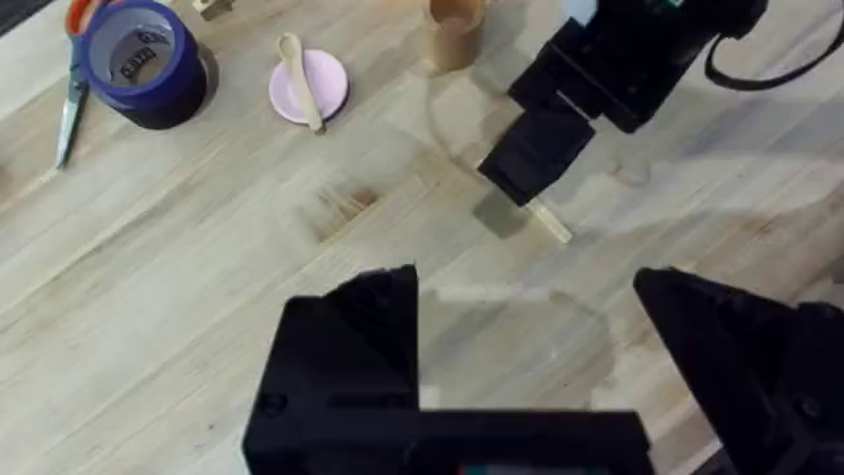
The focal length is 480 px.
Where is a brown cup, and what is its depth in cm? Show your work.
Pixel: (454, 31)
Edge pixels: (426, 36), (480, 36)
Apparent size = 480 - 426 = 54 px
Actual size ~ 5.0 cm
Distance from the camera = focal length * actual size / apparent size = 480 * 5.0 / 54 = 44.4 cm
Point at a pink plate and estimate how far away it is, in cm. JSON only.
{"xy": [315, 83], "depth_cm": 48.7}
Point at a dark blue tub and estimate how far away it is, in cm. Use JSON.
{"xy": [139, 60], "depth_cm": 49.7}
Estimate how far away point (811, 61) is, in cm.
46.8
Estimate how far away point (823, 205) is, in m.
0.442
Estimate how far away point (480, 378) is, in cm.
43.1
